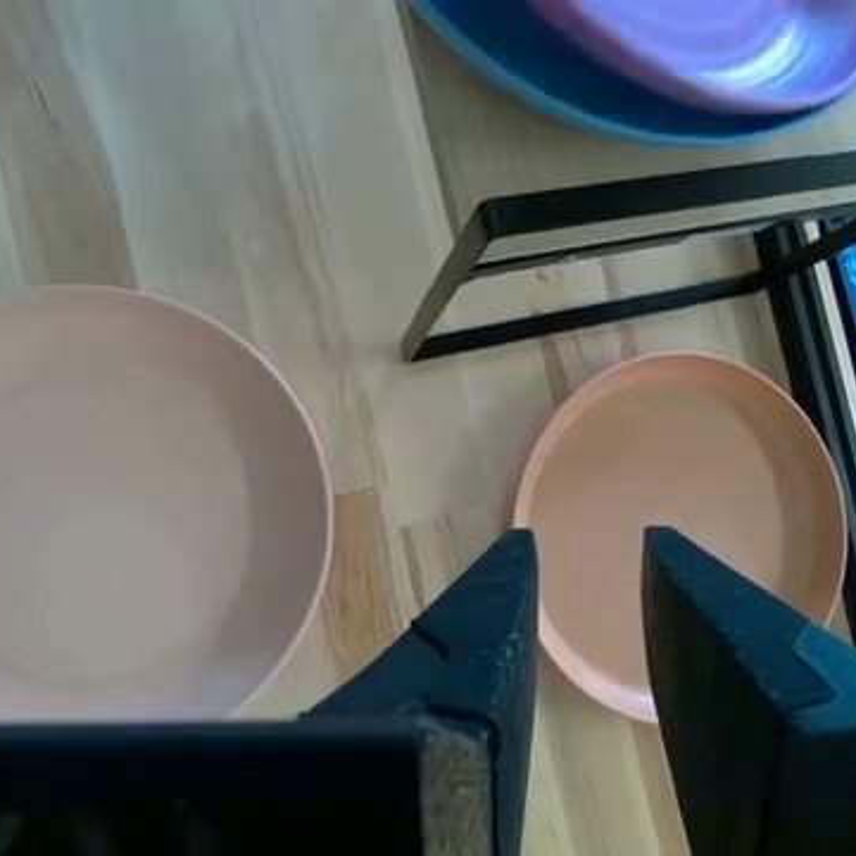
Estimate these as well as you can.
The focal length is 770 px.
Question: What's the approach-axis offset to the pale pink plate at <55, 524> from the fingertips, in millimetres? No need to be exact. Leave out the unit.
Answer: 195

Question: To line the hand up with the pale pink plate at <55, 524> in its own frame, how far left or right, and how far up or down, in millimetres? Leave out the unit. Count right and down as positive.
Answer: -208, 96

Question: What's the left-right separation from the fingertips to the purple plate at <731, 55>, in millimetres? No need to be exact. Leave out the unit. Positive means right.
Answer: 53

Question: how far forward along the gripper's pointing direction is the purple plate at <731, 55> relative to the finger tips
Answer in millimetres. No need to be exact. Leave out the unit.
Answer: 159

